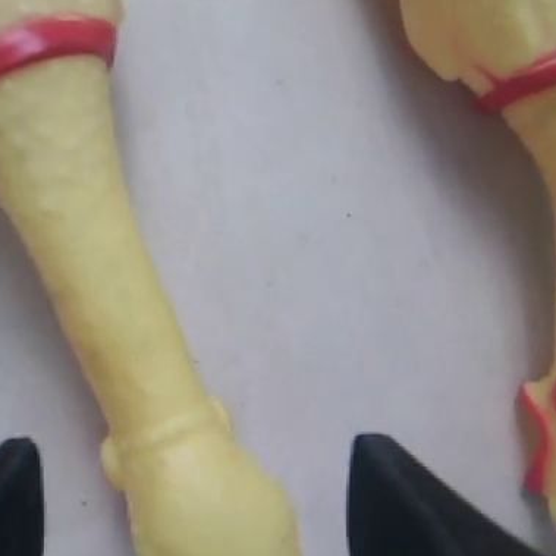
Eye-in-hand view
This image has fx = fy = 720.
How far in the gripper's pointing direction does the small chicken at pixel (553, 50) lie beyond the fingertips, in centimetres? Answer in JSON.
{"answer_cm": 10.1}
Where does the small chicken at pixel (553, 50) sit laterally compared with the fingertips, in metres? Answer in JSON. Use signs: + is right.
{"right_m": 0.096}
